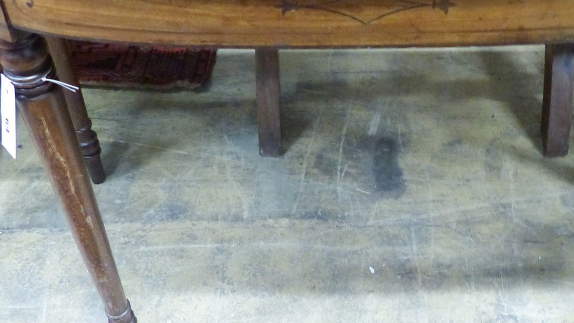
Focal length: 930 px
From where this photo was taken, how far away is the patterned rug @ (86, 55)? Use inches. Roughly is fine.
62 inches
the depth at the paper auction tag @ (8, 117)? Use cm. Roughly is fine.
96 centimetres
